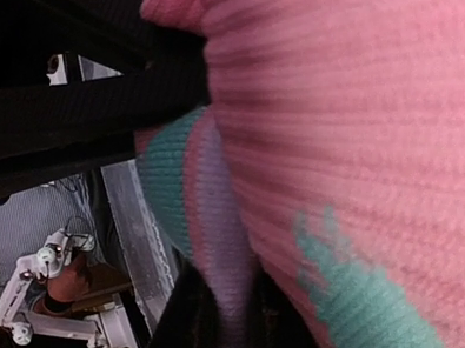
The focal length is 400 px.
the fabric at (392, 79) side relative to gripper (left/right): right
